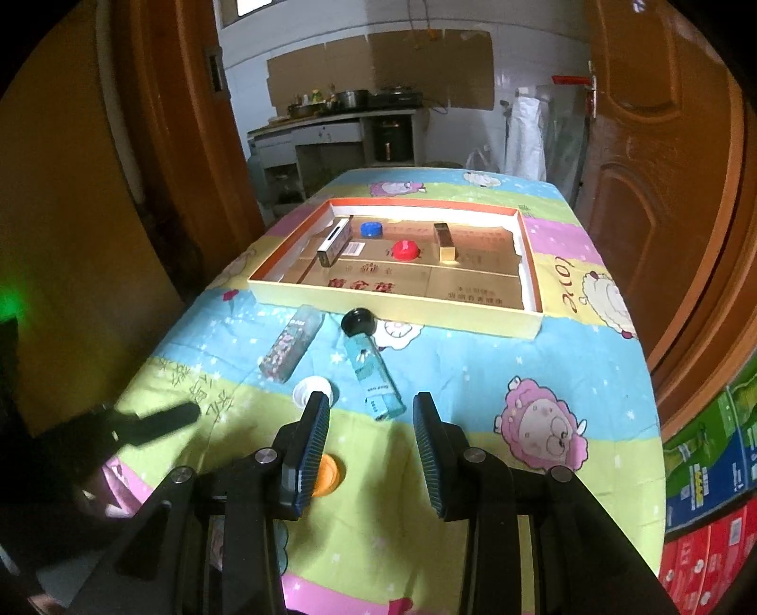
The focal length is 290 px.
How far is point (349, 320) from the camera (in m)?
0.26
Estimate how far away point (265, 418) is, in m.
0.21
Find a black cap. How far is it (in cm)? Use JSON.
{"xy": [358, 321], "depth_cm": 25.9}
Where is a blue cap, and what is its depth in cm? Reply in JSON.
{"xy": [369, 229], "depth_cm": 38.4}
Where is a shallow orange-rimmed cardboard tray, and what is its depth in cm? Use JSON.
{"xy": [477, 308], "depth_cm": 23.0}
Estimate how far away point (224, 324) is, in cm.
29.7
